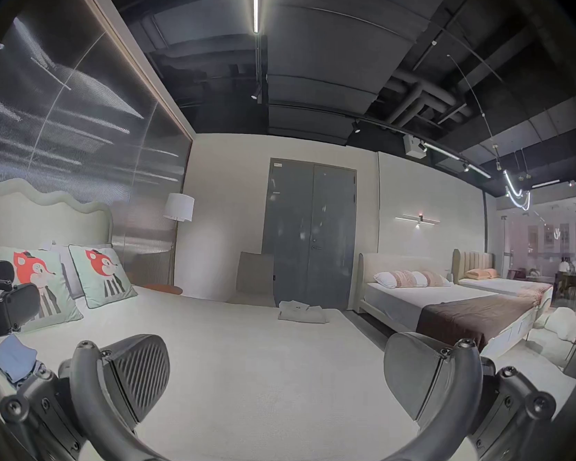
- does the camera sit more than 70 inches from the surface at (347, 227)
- Yes
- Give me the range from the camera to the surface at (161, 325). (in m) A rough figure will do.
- I'd say 0.73 metres.
